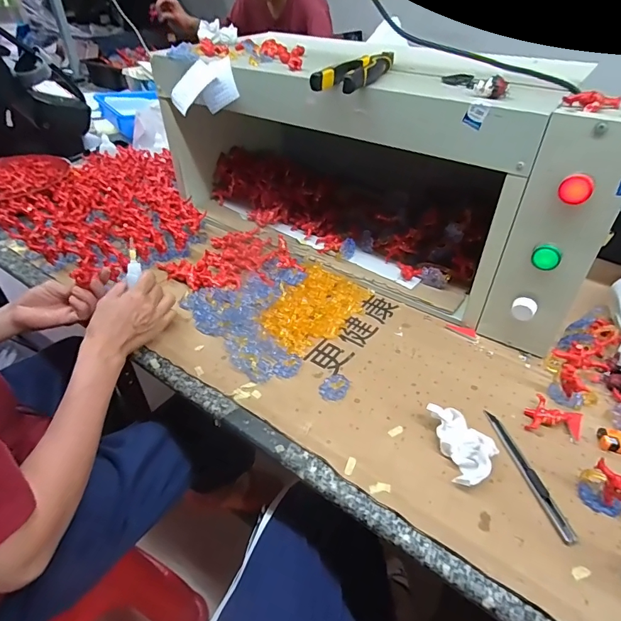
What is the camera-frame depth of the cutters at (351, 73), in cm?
49.5
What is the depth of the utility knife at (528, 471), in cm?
39.8
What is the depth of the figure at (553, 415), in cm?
44.2
